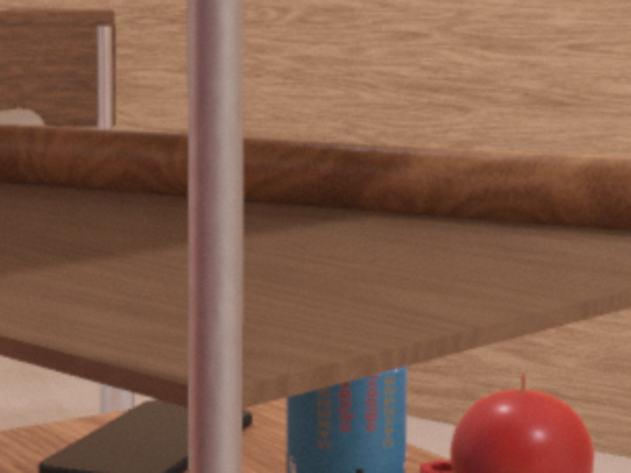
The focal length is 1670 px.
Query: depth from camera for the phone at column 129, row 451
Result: I'd say 97.2 cm.
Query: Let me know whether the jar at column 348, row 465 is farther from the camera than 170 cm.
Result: No.
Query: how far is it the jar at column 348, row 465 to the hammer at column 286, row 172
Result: About 23.8 cm, straight-line.
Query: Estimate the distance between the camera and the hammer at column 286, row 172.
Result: Around 62.5 cm.
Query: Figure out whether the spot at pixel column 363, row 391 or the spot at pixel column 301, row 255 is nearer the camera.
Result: Going with the spot at pixel column 301, row 255.
